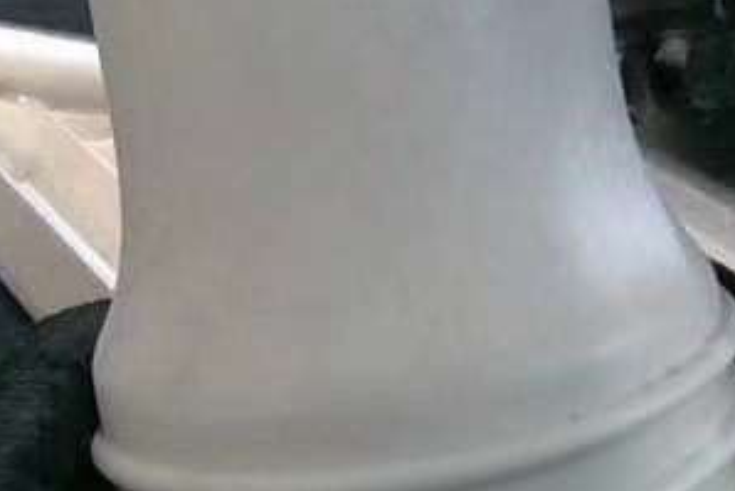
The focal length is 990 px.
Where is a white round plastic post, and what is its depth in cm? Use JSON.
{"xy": [425, 405], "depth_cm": 6.2}
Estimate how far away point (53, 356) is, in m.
0.08
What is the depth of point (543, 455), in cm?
6.0
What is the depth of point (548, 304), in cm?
6.3
